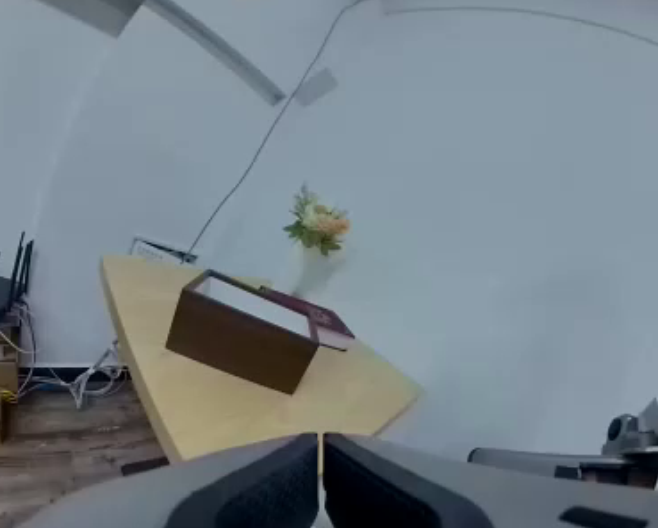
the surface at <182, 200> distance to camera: 999 mm
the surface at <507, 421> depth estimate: 501 mm
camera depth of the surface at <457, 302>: 648 mm
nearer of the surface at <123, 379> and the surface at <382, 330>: the surface at <382, 330>
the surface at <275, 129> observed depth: 1149 mm
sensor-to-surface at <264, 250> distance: 1085 mm
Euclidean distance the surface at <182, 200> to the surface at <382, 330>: 901 mm
